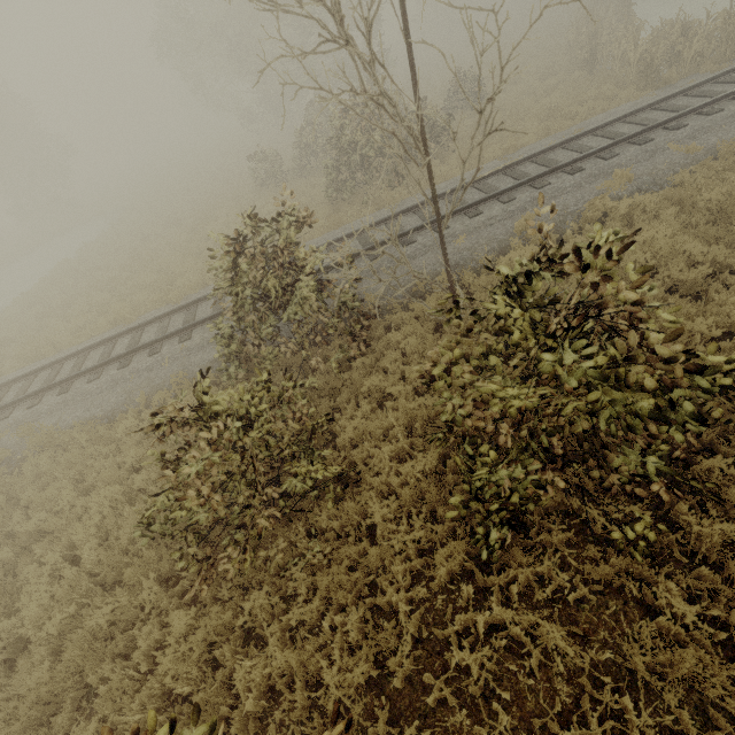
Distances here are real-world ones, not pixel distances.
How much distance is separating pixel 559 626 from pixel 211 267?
749cm

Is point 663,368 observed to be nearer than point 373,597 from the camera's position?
Yes

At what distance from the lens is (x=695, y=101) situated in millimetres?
11266

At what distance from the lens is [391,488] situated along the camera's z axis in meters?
6.08

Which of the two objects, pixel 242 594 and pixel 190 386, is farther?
pixel 190 386

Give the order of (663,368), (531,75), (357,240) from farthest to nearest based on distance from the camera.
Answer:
(531,75) > (357,240) > (663,368)

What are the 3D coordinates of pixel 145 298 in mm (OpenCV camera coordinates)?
(-9231, -2886, 15266)

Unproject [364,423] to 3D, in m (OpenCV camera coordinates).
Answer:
(-0.05, 1.02, 6.72)

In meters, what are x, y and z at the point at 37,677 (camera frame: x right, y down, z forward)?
(-4.94, 4.64, 5.50)

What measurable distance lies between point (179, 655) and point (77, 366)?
407 inches

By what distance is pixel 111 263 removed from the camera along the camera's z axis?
20.9m

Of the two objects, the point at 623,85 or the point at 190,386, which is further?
the point at 623,85

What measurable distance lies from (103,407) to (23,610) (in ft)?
16.7

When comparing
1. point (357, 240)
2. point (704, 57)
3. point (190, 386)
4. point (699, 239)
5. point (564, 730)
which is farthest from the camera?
point (704, 57)

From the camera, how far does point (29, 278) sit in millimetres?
27234

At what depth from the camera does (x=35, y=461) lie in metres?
9.32

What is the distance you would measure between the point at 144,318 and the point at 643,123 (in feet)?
57.8

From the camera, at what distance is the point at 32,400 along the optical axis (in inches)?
436

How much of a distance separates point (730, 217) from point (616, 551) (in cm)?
828

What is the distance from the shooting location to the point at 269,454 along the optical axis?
5113mm
